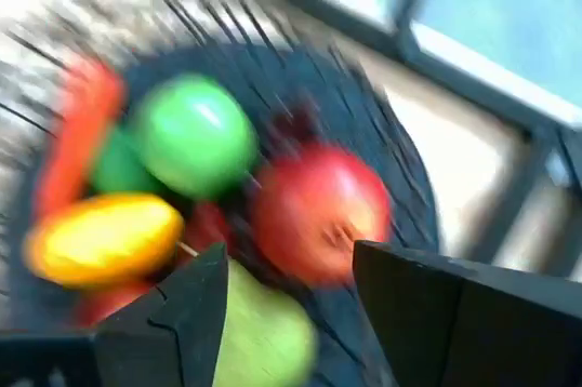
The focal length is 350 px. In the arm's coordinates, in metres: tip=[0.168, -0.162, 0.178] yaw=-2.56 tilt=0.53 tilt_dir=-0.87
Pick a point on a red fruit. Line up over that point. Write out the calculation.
Red fruit: pixel (103, 302)
Going straight down, the gripper lands at: (288, 252)
Gap right in the image ≈ -0.120 m
Gap up in the image ≈ -0.033 m
Image right, in the arm's axes = (cos(yaw), sin(yaw)) = (cos(-2.56), sin(-2.56)) = (-0.836, -0.549)
Image up, in the arm's axes = (-sin(yaw), cos(yaw)) = (0.549, -0.836)
Move = gap right × image right + gap up × image up = -0.120 × (-0.836, -0.549) + (-0.033) × (0.549, -0.836) = (0.082, 0.093) m
New position = tip + move = (0.168, -0.162) + (0.082, 0.093) = (0.250, -0.069) m
Length of the move = √(0.082² + 0.093²) = 0.124 m
Lined up already (within 0.02 m)? 0.124 ≥ 0.02, so no
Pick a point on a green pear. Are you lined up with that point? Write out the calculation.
Green pear: pixel (266, 358)
Going straight down, the gripper lands at: (288, 252)
Gap right in the image ≈ -0.014 m
Gap up in the image ≈ -0.061 m
Image right, in the arm's axes = (cos(yaw), sin(yaw)) = (cos(-2.56), sin(-2.56)) = (-0.836, -0.549)
Image up, in the arm's axes = (-sin(yaw), cos(yaw)) = (0.549, -0.836)
Move = gap right × image right + gap up × image up = -0.014 × (-0.836, -0.549) + (-0.061) × (0.549, -0.836) = (-0.022, 0.059) m
New position = tip + move = (0.168, -0.162) + (-0.022, 0.059) = (0.146, -0.103) m
Length of the move = √((-0.022)² + 0.059²) = 0.063 m
Lined up (within 0.02 m)? 0.063 ≥ 0.02, so no
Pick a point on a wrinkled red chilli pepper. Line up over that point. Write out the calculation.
Wrinkled red chilli pepper: pixel (93, 90)
Going straight down, the gripper lands at: (288, 252)
Gap right in the image ≈ -0.142 m
Gap up in the image ≈ 0.117 m
Image right, in the arm's axes = (cos(yaw), sin(yaw)) = (cos(-2.56), sin(-2.56)) = (-0.836, -0.549)
Image up, in the arm's axes = (-sin(yaw), cos(yaw)) = (0.549, -0.836)
Move = gap right × image right + gap up × image up = -0.142 × (-0.836, -0.549) + 0.117 × (0.549, -0.836) = (0.183, -0.020) m
New position = tip + move = (0.168, -0.162) + (0.183, -0.020) = (0.351, -0.182) m
Length of the move = √(0.183² + (-0.020)²) = 0.184 m
Lined up already (within 0.02 m)? 0.184 ≥ 0.02, so no
